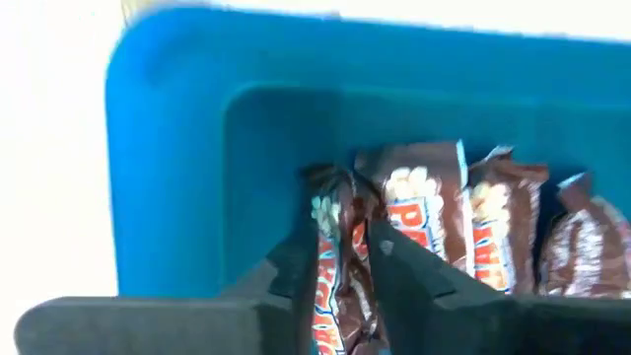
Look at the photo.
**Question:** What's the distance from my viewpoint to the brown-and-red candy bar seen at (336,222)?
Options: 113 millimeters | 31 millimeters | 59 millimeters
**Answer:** 113 millimeters

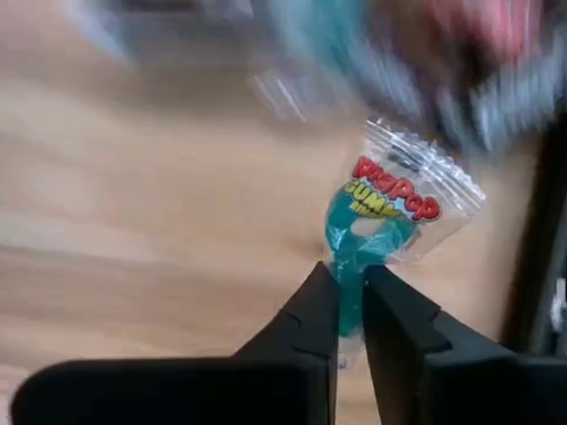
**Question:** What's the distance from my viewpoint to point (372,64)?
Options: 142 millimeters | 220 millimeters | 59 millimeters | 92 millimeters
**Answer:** 142 millimeters

